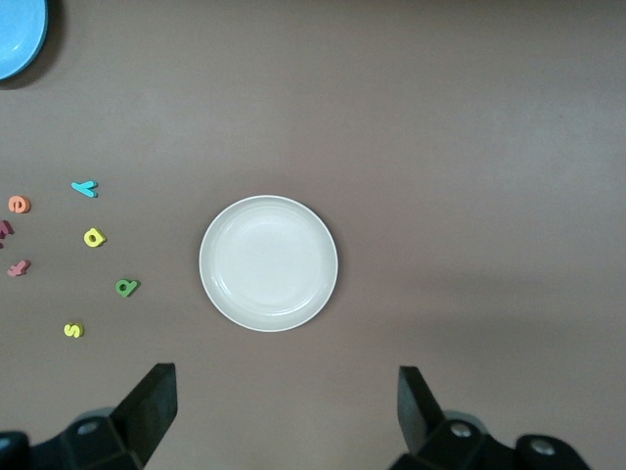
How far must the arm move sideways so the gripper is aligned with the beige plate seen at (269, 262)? left: 53 mm
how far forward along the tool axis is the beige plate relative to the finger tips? 397 mm
